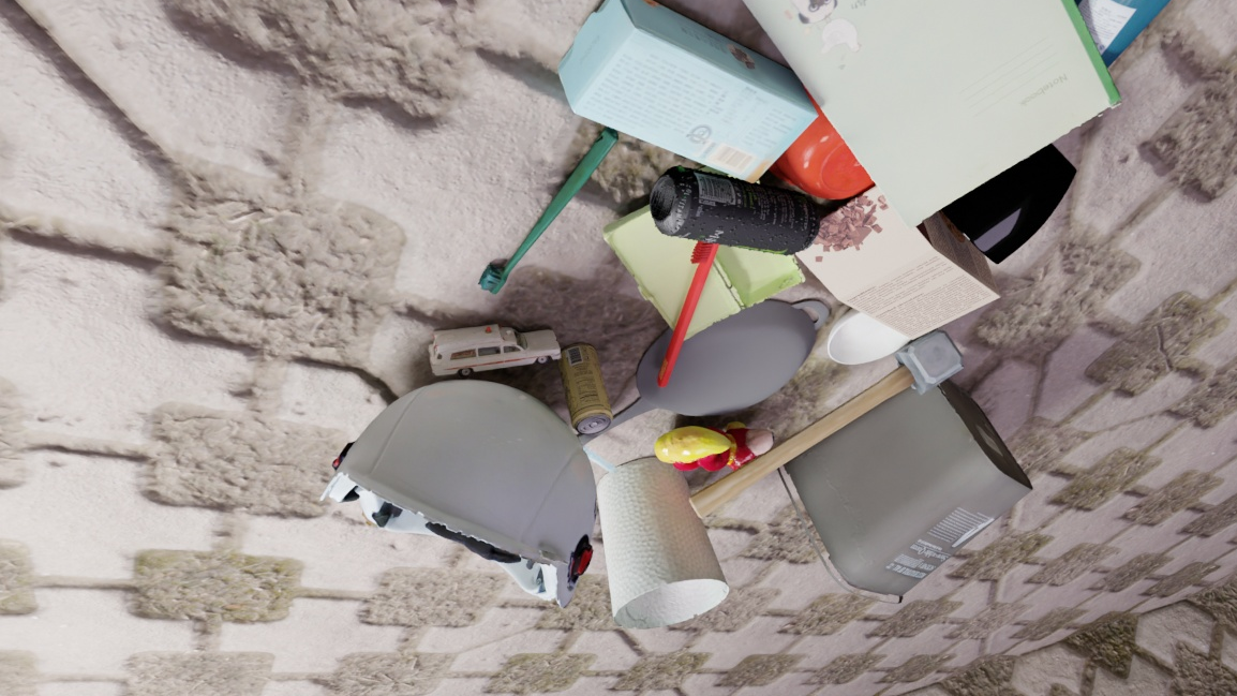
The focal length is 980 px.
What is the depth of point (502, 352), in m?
0.850
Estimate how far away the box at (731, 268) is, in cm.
85.2
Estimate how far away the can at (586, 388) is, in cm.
92.1
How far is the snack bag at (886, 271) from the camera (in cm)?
86.9
